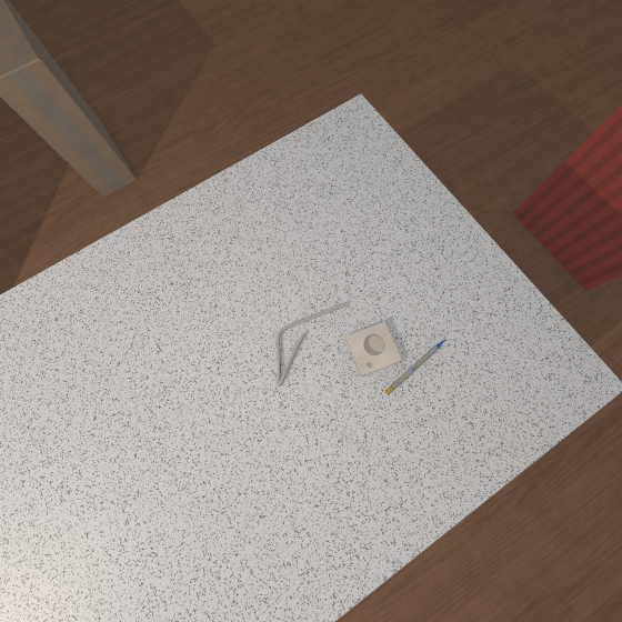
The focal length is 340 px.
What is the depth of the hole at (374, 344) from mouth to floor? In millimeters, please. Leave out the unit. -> 8
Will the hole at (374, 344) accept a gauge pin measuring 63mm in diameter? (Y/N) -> N
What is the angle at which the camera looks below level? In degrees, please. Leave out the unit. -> 74
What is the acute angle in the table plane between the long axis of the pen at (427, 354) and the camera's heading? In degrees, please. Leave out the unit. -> 54
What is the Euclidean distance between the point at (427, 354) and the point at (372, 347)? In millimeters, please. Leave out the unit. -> 91
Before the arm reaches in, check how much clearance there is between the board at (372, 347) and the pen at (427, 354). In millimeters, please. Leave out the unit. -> 17
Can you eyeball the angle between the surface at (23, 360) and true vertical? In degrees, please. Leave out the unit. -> 90
